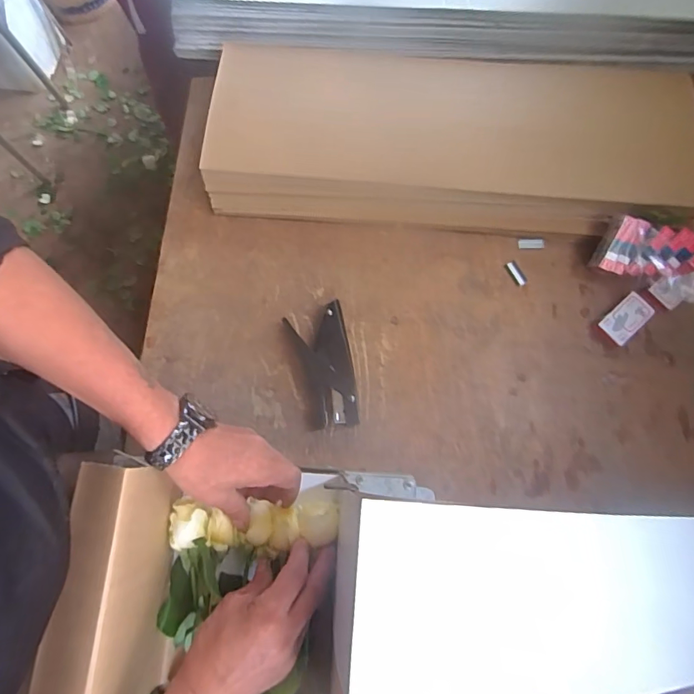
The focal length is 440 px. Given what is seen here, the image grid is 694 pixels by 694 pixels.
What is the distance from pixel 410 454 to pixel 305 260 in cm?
28.1

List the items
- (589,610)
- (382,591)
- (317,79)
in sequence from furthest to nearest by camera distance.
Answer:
1. (317,79)
2. (589,610)
3. (382,591)

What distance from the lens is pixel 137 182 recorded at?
1.384m

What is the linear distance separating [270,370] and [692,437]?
0.519 metres

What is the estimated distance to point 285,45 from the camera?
0.633 metres

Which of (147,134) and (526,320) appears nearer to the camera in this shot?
(526,320)

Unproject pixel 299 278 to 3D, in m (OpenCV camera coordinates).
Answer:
(-0.063, -0.091, 0.583)

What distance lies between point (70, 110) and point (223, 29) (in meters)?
1.154

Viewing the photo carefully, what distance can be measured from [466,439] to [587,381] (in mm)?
171

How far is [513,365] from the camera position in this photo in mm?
559

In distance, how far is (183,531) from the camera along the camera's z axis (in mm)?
445

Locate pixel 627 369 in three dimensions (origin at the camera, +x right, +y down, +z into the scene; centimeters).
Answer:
(34.9, 2.7, 56.3)

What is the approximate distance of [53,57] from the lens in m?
1.400

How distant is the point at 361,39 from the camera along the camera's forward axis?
2.066 ft

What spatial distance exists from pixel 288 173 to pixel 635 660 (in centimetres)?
57.7

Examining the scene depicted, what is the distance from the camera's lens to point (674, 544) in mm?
381

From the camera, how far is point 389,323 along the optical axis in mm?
573

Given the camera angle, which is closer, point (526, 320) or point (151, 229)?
point (526, 320)

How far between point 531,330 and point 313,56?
1.612 feet

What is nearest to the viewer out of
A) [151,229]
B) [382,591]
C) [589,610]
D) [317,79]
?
[382,591]

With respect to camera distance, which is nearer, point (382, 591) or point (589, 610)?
point (382, 591)

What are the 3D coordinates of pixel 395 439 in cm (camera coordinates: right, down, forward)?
(5.7, 11.0, 53.8)

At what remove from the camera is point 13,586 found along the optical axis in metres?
0.290
